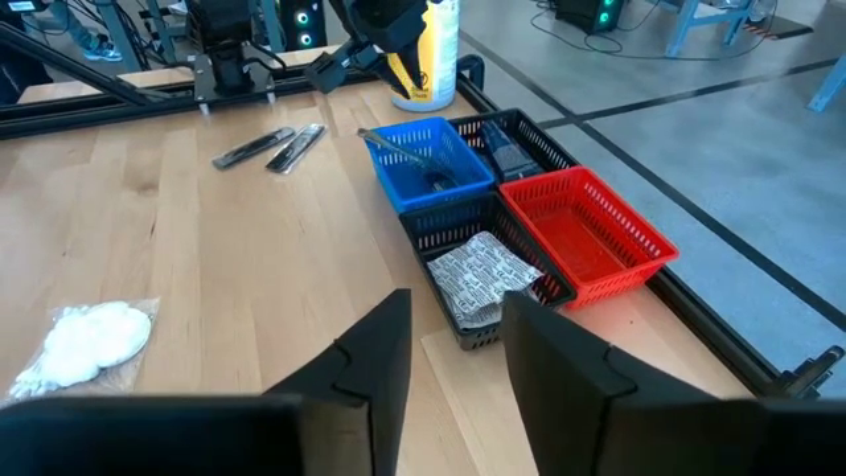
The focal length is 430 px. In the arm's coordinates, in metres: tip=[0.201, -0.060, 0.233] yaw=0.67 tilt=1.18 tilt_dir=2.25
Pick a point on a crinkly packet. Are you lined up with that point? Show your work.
Crinkly packet: at (483, 270)
Spot straight below the gripper: below the image
Offset right in the image ≈ 0.048 m
Offset up in the image ≈ 0.215 m
Image right, in the arm's axes = (cos(yaw), sin(yaw)) = (cos(0.67), sin(0.67)) = (0.784, 0.621)
Image up, in the arm's axes = (-sin(yaw), cos(yaw)) = (-0.621, 0.784)
Move = offset right × image right + offset up × image up = 0.048 × (0.784, 0.621) + 0.215 × (-0.621, 0.784) = (-0.096, 0.198) m
Goal = tip + move = (0.201, -0.060) + (-0.096, 0.198) = (0.105, 0.138) m
Length of the move = √((-0.096)² + 0.198²) = 0.220 m
Lined up (within 0.02 m)? 0.220 ≥ 0.02, so no
